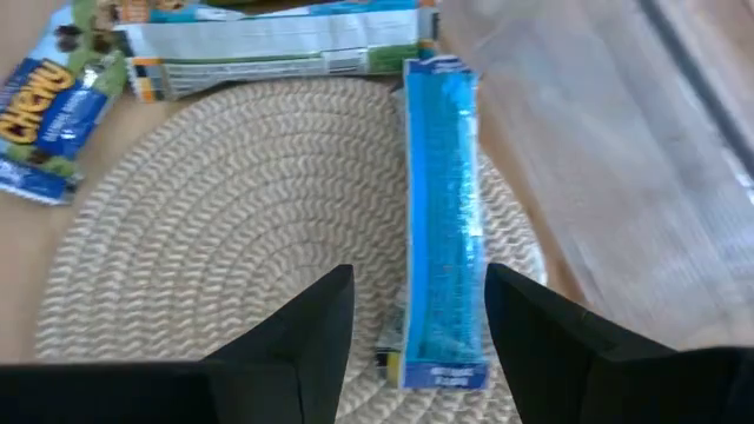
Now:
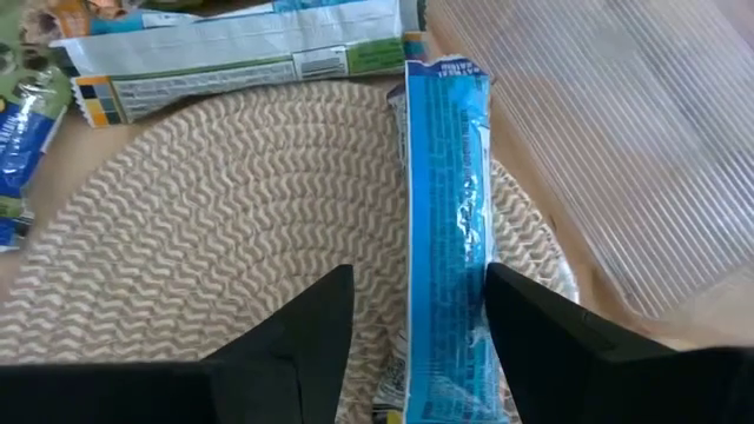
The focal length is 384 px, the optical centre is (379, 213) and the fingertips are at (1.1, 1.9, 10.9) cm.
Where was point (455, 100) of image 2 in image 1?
[447, 94]
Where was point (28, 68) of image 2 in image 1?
[94, 51]
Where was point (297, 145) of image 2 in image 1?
[313, 131]
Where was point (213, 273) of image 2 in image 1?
[236, 235]
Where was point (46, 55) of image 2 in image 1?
[110, 41]
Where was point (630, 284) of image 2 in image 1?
[588, 270]
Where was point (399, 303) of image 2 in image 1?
[392, 271]
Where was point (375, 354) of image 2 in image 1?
[370, 312]
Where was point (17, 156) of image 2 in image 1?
[76, 125]
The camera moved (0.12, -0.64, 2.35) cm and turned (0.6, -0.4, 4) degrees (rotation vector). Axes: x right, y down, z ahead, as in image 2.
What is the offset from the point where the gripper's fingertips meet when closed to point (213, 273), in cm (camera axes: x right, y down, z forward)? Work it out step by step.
Match in image 1: (236, 235)
Lens distortion: small
Without the rotation = (236, 235) rotated by (-0.6, 0.4, -4) degrees = (241, 249)
Disparity in x = 241 - 213 = 28 px
Pixels from centre = 241 - 379 = -138 px
Depth = (focal length * move right - pixels from centre * move ahead) / disparity = (384 * 0.12 - (-138) * 2.35) / 28 = (46.08 - (-324.3)) / 28 = 370.38 / 28 = 13.2 cm
Right of the camera = (x - centre x) * depth / focal length = (213 - 379) * 13.2 / 384 = -5.7 cm
Down from the camera = (y - centre y) * depth / focal length = (273 - 213) * 13.2 / 384 = 2.1 cm
From the fingertips = (right, down, depth) - fingertips = (-5.7, 2.1, 13.2) - (1.1, 1.9, 10.9) = (-6.8, 0.2, 2.3) cm
Would the fingertips close on that exact spot? no
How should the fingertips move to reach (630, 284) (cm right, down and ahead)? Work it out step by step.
Match in image 1: (588, 270)
Lens distortion: small
Without the rotation = (588, 270) rotated by (-0.6, 0.4, -4) degrees = (595, 259)
Disparity in x = 595 - 630 = -35 px
Pixels from centre = 595 - 379 = 216 px
Depth = (focal length * move right - pixels from centre * move ahead) / disparity = (384 * 0.12 - 216 * 2.35) / (-35) = (46.08 - 507.6) / (-35) = -461.52 / (-35) = 13.2 cm
Right of the camera = (x - centre x) * depth / focal length = (630 - 379) * 13.2 / 384 = 8.6 cm
Down from the camera = (y - centre y) * depth / focal length = (284 - 213) * 13.2 / 384 = 2.4 cm
From the fingertips = (right, down, depth) - fingertips = (8.6, 2.4, 13.2) - (1.1, 1.9, 10.9) = (7.5, 0.5, 2.3) cm
Would the fingertips close on that exact spot? no
